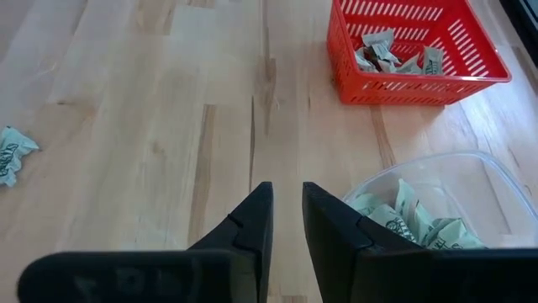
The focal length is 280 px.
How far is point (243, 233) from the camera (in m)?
0.065
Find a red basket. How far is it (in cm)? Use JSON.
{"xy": [435, 23], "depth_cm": 30.4}
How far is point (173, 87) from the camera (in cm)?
25.1
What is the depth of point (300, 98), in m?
0.268
